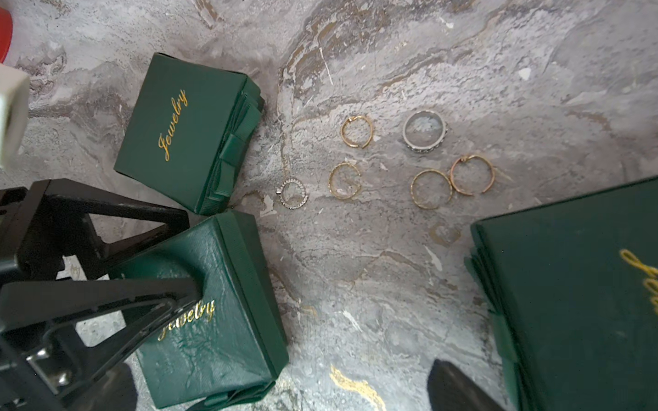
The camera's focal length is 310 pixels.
Compute the depth of point <625, 284> in camera coordinates. Reply in plain English.
Answer: Point <625, 284> lies at roughly 4.8 inches from the camera.
distance from camera to point <113, 42>? Reply in plain English.
Answer: The range from the camera to point <113, 42> is 10.8 inches.
From the camera, how far is point <177, 155>? Reply in plain English.
Answer: Along the camera's viewing axis, point <177, 155> is 7.4 inches out.
Along the viewing direction, how far away is point <1, 71>? Reply in plain English.
Answer: From the viewpoint of this photo, point <1, 71> is 4.1 inches away.
Which one is more in the foreground, point <216, 27> or point <173, 119>? Reply in plain English.
Answer: Comparing point <216, 27> with point <173, 119>, the nearer to the camera is point <173, 119>.
